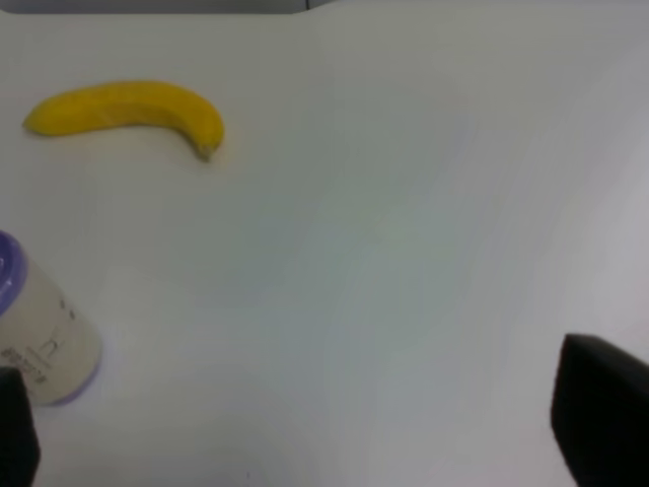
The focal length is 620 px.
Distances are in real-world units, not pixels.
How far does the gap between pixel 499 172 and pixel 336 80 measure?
16.9cm

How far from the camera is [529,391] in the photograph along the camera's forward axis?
38.0cm

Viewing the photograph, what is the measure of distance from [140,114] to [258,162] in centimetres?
11.1

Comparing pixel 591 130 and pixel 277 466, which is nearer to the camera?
pixel 277 466

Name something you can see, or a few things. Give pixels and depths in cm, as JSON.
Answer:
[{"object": "cylinder", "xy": [41, 340], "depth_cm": 34.1}, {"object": "banana", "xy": [132, 107], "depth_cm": 51.8}]

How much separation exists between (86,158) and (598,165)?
404 mm

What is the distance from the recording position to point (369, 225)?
0.457 m

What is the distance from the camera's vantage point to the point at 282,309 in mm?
421

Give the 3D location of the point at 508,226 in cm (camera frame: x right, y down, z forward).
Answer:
(12.8, -2.1, 45.0)

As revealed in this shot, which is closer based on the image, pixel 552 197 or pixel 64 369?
pixel 64 369

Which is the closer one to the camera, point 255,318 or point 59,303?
point 59,303

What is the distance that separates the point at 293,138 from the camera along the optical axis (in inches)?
20.12

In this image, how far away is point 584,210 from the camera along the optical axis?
454mm

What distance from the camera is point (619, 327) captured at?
0.402m

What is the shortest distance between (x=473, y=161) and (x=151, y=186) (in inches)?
9.93

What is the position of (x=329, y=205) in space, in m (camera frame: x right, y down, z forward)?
(-0.001, -0.039, 0.469)

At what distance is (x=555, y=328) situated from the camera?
40.3 cm

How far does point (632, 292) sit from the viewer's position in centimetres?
41.5
